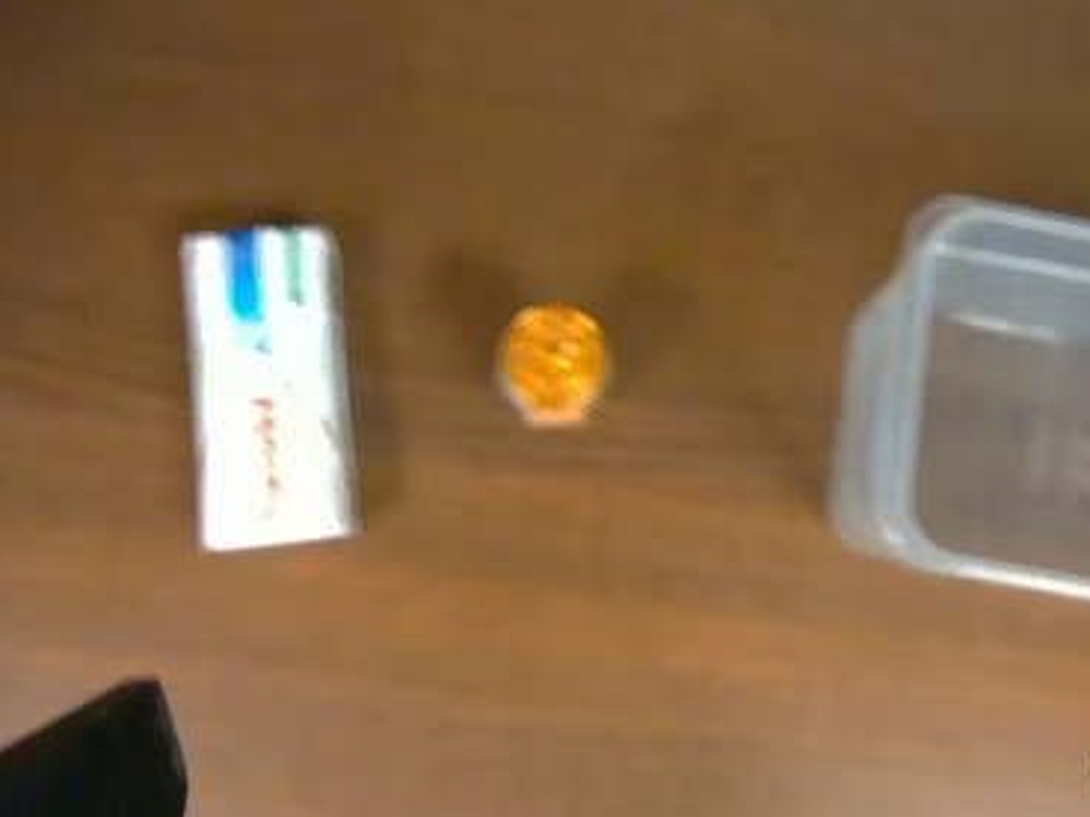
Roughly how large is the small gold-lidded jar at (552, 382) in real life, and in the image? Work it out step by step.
Actual size ~ 4.6 cm
Edges: (552, 306), (552, 424)
Size in pixels = 424 - 306 = 118 px
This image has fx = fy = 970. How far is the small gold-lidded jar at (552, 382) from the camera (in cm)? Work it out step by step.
Depth = focal length * actual size / size in pixels = 970 * 4.6 / 118 = 37.8 cm
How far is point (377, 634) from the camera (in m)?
0.379
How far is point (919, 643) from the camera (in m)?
0.404
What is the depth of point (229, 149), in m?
0.416
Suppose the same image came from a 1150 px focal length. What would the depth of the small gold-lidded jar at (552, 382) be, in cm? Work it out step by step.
Depth = focal length * actual size / size in pixels = 1150 * 4.6 / 118 = 44.8 cm
